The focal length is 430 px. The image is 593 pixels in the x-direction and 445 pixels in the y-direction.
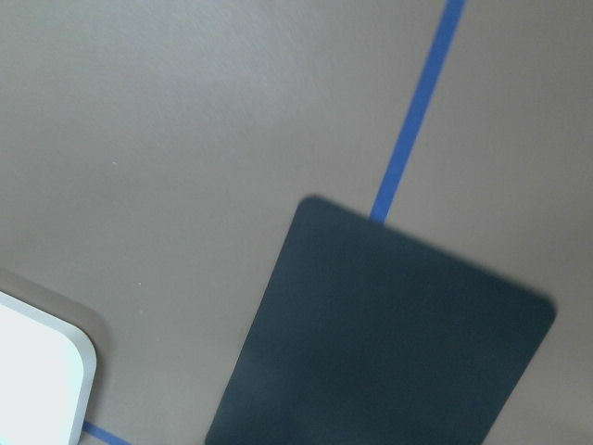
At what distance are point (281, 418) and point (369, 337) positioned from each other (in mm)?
90

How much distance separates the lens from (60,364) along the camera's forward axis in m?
0.323

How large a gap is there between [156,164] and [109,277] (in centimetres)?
9.4

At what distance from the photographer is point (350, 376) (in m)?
0.289

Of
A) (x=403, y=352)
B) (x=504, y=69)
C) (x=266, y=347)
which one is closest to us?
(x=504, y=69)

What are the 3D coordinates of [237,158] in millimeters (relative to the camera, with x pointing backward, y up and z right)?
(-285, 42, -39)

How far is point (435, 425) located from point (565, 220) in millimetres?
153

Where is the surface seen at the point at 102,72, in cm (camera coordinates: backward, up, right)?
(-29.1, 10.1, -13.2)

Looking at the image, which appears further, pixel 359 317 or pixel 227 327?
pixel 227 327

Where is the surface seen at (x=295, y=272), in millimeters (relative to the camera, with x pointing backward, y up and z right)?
(-288, -34, -1)

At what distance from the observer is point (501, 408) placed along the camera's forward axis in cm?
26.8

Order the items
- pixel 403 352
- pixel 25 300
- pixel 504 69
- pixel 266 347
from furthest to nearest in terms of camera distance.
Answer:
pixel 25 300
pixel 266 347
pixel 403 352
pixel 504 69

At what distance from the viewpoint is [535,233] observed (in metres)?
0.249

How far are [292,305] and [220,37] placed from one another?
18.2 cm

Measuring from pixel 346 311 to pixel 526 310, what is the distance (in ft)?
0.356

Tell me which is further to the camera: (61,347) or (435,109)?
(61,347)

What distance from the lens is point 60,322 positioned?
0.329 meters

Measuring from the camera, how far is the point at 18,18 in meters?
0.298

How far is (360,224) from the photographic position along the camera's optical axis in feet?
0.895

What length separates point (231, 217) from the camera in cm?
29.3

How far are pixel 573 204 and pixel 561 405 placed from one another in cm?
12.3

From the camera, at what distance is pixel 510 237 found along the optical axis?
0.253 meters

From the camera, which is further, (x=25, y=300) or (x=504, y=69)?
(x=25, y=300)
